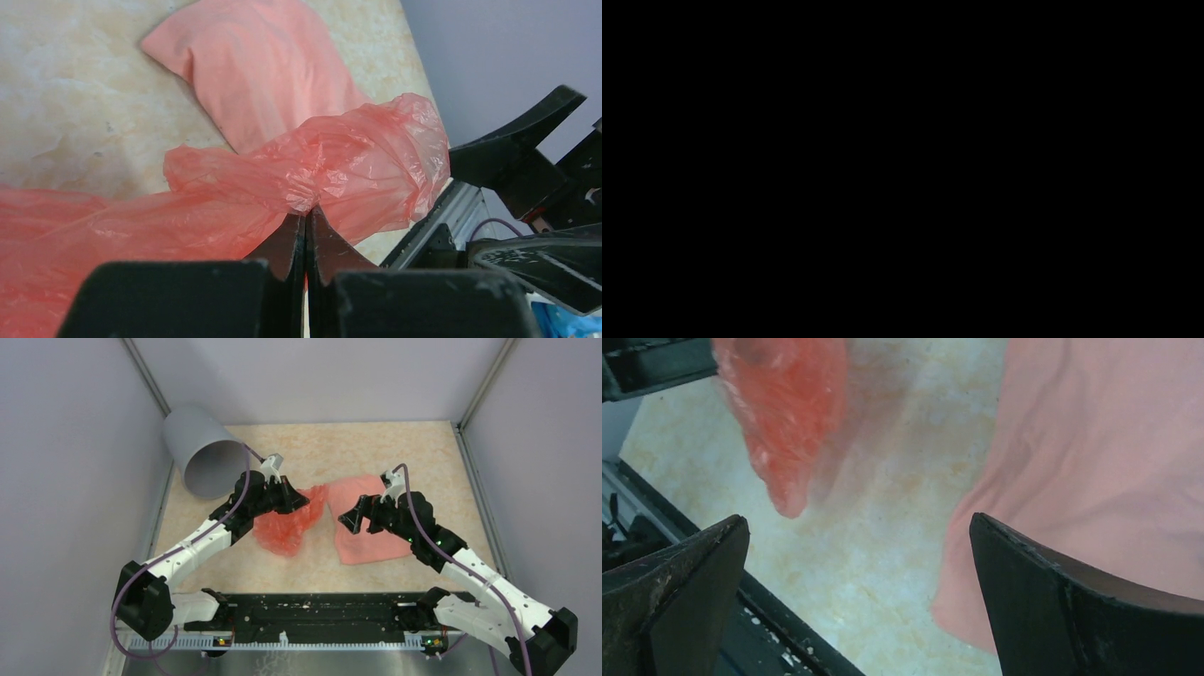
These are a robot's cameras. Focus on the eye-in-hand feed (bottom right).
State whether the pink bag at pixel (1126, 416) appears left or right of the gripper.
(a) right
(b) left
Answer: (a)
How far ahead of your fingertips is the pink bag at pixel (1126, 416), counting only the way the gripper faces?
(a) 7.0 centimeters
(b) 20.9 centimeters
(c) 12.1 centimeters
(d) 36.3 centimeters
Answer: (c)
